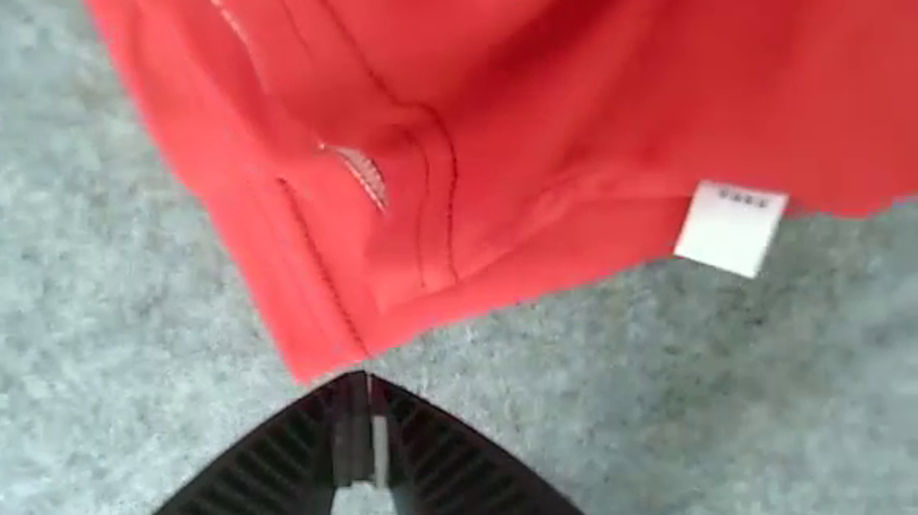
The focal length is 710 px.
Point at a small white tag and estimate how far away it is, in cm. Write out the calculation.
Position in the image: (733, 220)
Edge pixels: (689, 211), (770, 238)
Apparent size = √((770 - 689)² + (238 - 211)²) = 85 px
Actual size ≈ 1.7 cm
Distance from the camera = focal length · actual size / apparent size = 710 · 1.7 / 85 = 14.2 cm
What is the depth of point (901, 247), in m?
0.173
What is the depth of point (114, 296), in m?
0.163
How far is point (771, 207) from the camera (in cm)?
15.0
